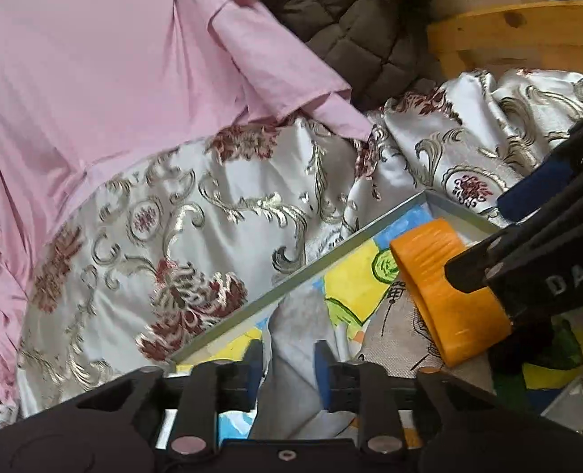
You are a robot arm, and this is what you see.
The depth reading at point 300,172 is 42.1 cm.
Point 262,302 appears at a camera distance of 35.4 cm.
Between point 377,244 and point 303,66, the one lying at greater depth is point 303,66.
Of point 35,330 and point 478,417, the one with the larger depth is point 35,330.
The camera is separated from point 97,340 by 34.9 cm.
